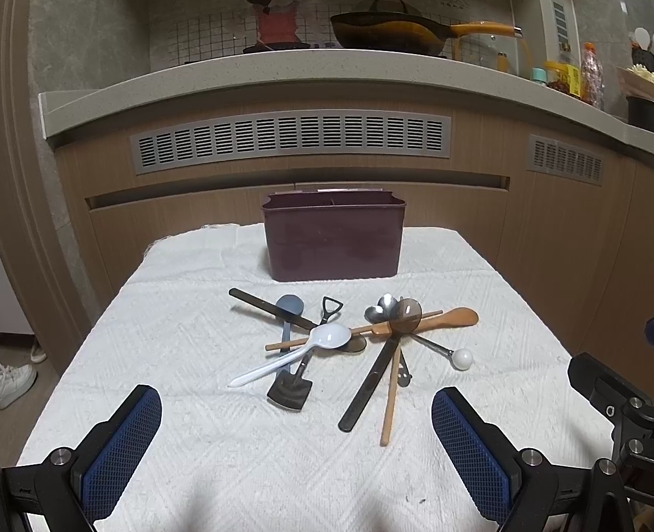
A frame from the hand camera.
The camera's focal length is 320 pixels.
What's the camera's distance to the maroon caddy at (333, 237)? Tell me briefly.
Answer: The depth is 411 mm.
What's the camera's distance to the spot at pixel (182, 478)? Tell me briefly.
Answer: The depth is 181 mm.
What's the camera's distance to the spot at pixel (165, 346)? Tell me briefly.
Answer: The depth is 313 mm.
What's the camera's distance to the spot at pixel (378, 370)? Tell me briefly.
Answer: The depth is 276 mm.
